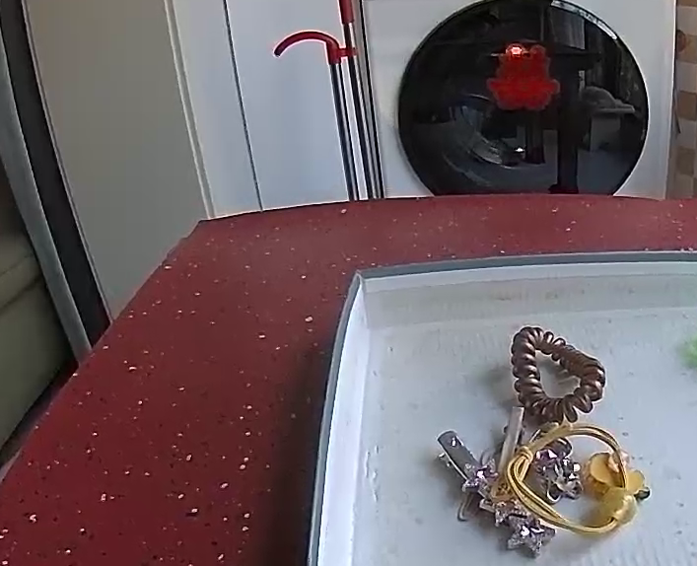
**Question:** Can you tell how far point <681, 309> is from the camera?
**Answer:** About 30.3 cm

**Question:** Can you tell how far point <247, 492> is from the camera?
**Answer:** About 24.1 cm

**Question:** Can you tell how far point <528, 210> is from the camera?
**Answer:** About 47.1 cm

